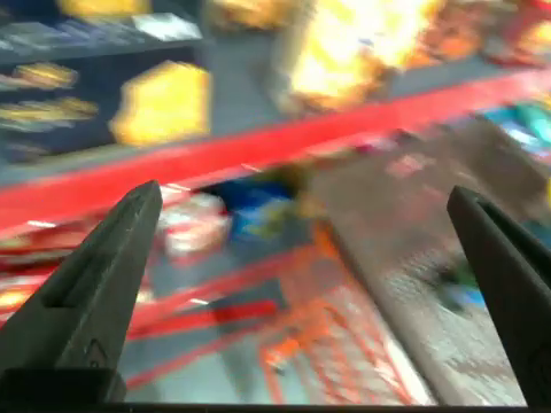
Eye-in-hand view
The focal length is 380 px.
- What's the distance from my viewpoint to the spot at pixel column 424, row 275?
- 47.2cm
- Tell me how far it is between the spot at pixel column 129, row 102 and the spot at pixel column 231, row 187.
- 36.1cm
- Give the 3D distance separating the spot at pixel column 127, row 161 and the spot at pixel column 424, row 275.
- 36.8cm
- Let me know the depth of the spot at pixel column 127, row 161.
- 33.3cm
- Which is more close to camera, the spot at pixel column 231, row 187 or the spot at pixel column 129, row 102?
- the spot at pixel column 129, row 102
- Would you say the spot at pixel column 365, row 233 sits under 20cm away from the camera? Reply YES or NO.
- NO
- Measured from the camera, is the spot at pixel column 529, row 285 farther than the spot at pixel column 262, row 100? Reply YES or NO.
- NO
